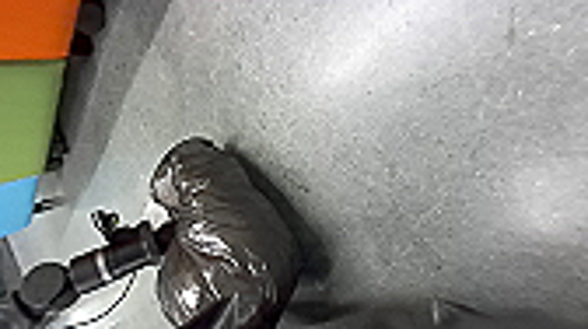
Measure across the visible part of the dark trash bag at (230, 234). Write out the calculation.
True size ≈ 15.6 cm
Edges: (176, 234), (288, 234)
Size in the image = 288 − 176 = 112 px
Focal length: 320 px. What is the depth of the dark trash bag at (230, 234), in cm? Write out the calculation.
Depth = focal length × true size / size in the image = 320 × 15.6 / 112 = 44.6 cm
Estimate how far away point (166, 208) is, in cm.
52.9
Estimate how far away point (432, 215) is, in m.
0.388
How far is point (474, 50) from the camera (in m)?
0.322
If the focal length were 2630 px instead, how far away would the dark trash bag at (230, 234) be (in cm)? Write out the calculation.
Depth = focal length × true size / size in the image = 2630 × 15.6 / 112 = 366.3 cm
